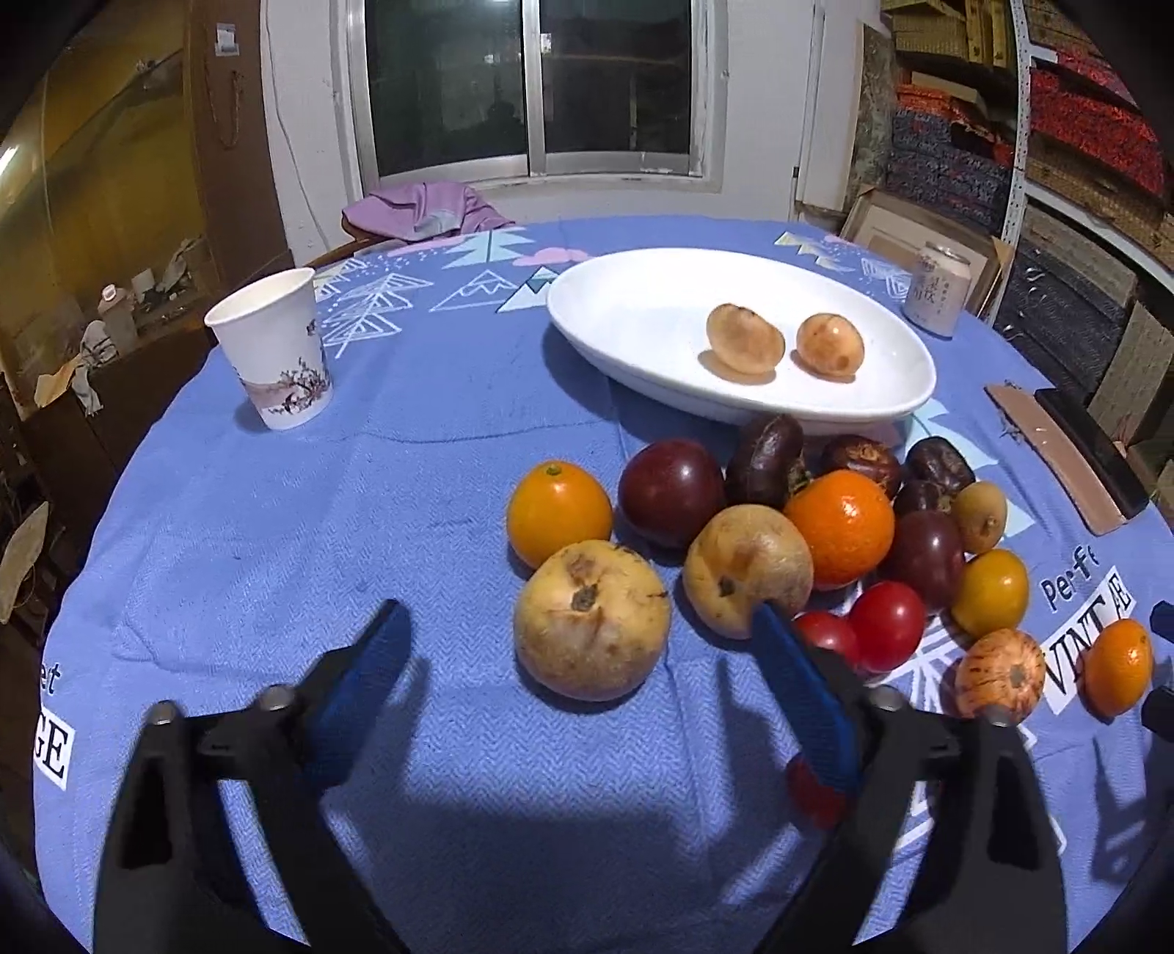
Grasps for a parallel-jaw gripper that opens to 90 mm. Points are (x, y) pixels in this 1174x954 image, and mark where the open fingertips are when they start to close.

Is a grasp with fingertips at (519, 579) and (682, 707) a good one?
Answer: Yes

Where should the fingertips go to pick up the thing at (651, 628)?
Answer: [[484, 637], [699, 645]]

